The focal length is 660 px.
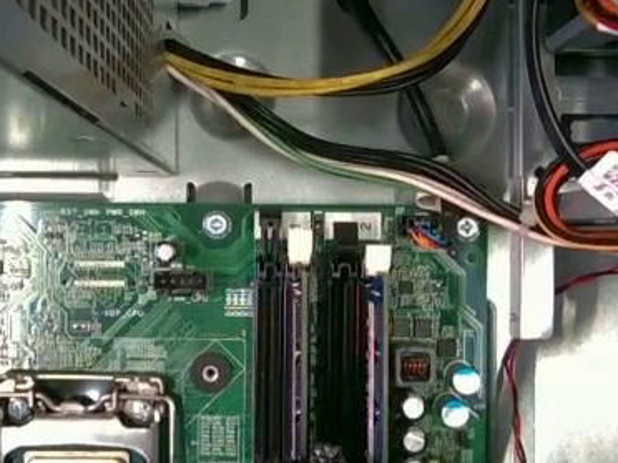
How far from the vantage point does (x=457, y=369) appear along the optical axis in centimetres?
18.8

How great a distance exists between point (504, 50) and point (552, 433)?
0.393 feet

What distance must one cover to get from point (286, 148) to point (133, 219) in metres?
0.049

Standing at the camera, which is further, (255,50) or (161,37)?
(255,50)

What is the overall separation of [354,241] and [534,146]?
0.065m

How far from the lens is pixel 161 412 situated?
186 millimetres

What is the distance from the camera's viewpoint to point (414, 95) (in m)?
0.201

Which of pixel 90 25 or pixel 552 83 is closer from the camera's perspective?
pixel 90 25

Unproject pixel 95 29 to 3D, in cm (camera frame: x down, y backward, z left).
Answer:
(-3.4, -10.8, 3.6)

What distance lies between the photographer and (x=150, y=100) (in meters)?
0.158

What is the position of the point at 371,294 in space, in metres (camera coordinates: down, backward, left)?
(0.017, -0.184, -0.017)

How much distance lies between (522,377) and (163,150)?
129mm

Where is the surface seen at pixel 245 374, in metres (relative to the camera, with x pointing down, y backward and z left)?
(0.041, -0.189, 0.019)

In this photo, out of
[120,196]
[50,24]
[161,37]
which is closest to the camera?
[50,24]

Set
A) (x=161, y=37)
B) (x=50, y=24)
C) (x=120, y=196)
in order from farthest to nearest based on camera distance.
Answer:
1. (x=120, y=196)
2. (x=161, y=37)
3. (x=50, y=24)

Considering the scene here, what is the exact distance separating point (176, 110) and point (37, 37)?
117 mm

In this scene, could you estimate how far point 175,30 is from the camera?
0.190 meters

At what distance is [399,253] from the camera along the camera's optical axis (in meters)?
0.192

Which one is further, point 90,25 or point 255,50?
point 255,50

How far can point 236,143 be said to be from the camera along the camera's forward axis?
7.87 inches

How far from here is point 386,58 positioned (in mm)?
203

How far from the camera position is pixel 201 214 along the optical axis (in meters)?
0.191

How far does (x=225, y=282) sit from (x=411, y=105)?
0.255ft
